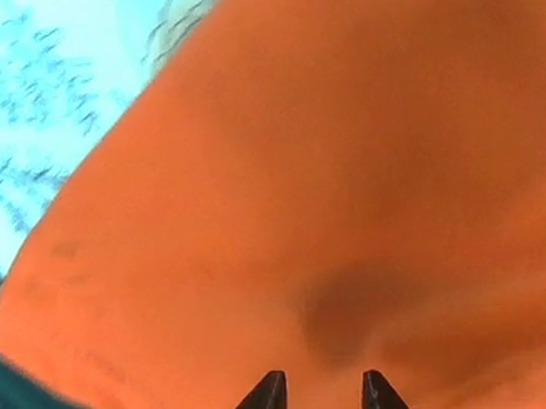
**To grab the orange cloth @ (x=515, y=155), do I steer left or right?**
right

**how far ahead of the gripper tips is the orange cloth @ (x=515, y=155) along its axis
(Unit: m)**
about 0.018 m

